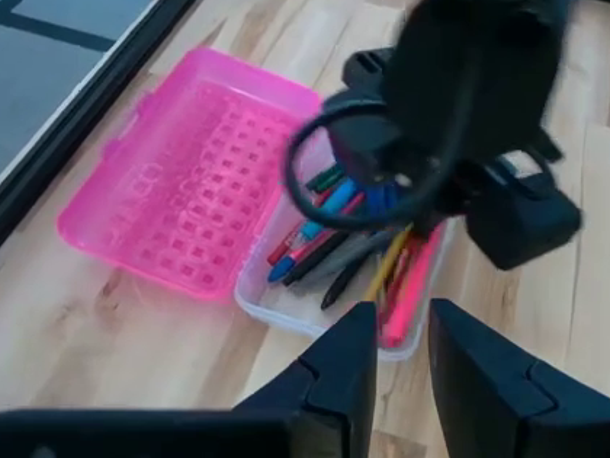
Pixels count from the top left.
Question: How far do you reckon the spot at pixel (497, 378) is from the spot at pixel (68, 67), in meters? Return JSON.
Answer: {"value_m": 1.966}

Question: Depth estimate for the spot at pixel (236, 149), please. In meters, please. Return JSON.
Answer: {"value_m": 0.437}

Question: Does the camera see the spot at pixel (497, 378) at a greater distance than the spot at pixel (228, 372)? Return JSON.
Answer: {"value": false}

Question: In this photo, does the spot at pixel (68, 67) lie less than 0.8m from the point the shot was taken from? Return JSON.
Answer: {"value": false}

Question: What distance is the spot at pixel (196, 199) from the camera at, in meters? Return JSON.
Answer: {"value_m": 0.410}

